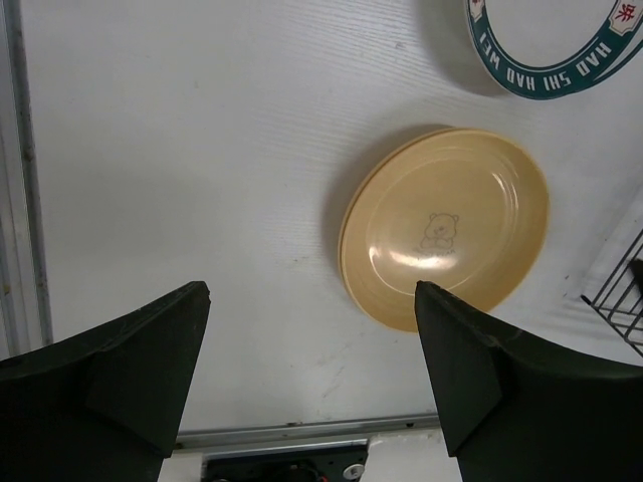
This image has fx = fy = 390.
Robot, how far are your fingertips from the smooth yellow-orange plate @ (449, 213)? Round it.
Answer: 26cm
